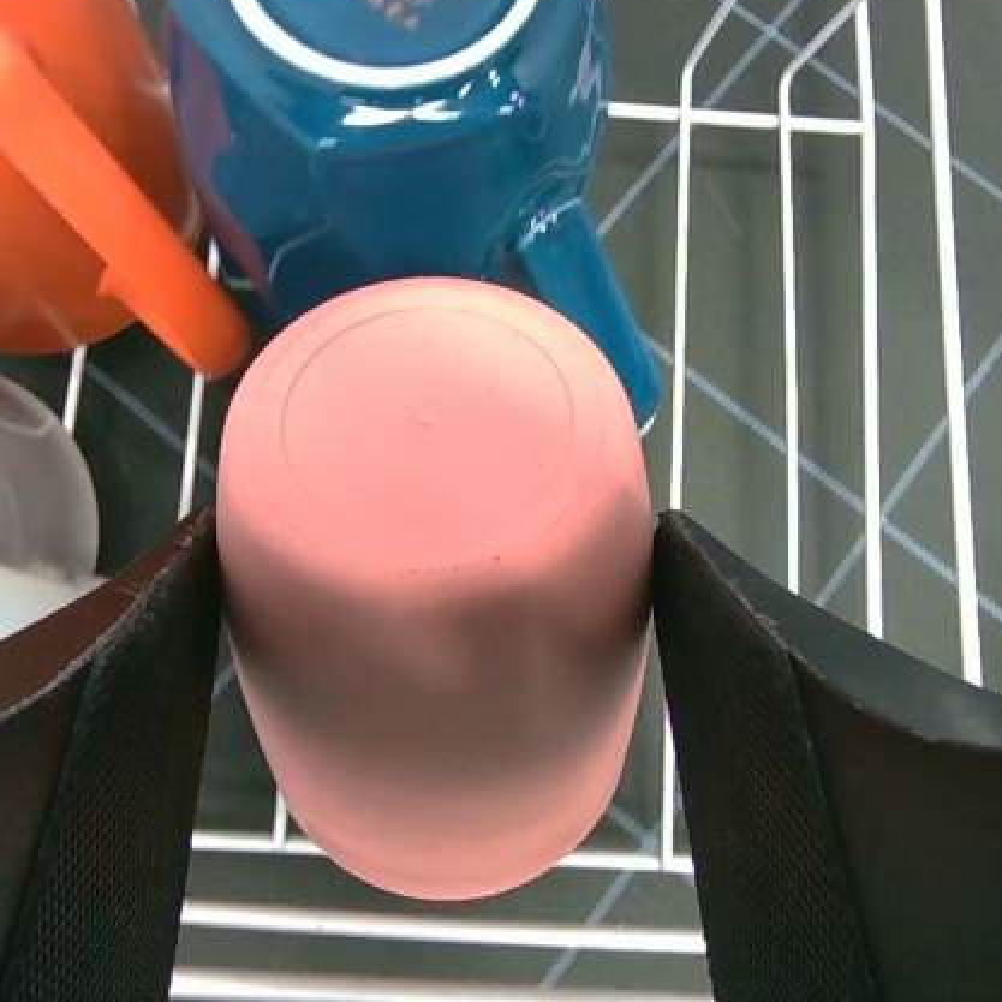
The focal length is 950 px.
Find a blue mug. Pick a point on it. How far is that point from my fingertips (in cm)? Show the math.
Where the fingertips would meet: pixel (442, 546), depth ≈ 14.9 cm
Blue mug: pixel (390, 46), depth ≈ 12.9 cm
Forward = object depth − fingertip depth = 12.9 − 14.9 = -2.0 cm
Right of the fingertips ≈ -0.7 cm
Down from the fingertips ≈ -7.1 cm
Straight-line distance = √(forward² + right² + down²) = √((-2.0)² + (-0.7)² + (-7.1)²) = 7.4 cm
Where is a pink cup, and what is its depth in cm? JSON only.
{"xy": [438, 515], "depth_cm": 11.1}
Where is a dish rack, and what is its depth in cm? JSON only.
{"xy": [630, 859], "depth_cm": 23.0}
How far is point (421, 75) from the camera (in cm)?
12.7
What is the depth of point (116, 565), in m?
0.244
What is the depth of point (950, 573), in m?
0.250
